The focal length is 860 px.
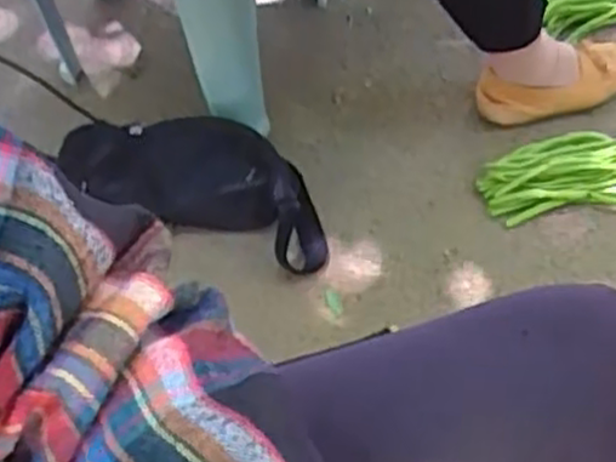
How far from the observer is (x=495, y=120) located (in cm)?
111.6

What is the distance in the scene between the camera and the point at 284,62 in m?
1.174

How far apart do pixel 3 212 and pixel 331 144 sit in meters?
0.864

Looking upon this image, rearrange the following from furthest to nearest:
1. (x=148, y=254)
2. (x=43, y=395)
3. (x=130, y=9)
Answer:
(x=130, y=9) → (x=148, y=254) → (x=43, y=395)

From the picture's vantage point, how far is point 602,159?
1.046 metres

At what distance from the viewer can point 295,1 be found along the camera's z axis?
1.345 m

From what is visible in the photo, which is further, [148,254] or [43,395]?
[148,254]

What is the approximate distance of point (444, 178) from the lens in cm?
110.0

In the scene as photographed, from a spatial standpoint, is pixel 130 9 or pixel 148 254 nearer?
pixel 148 254

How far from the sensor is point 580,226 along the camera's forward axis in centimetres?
102.3

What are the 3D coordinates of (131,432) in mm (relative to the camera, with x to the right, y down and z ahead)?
(-54, 63, 279)

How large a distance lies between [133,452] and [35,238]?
0.075 m

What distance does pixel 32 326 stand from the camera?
0.921ft

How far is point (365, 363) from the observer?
1.428ft

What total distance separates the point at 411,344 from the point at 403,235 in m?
0.623

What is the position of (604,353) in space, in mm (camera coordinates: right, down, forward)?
(145, 60, 408)

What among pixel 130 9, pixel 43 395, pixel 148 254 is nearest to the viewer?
pixel 43 395

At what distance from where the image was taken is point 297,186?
102.5 centimetres

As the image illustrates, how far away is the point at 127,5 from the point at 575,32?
673mm

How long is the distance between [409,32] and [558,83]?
0.271 m

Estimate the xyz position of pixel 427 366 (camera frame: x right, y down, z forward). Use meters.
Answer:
(0.060, 0.067, 0.424)

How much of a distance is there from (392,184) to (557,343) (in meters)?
0.693
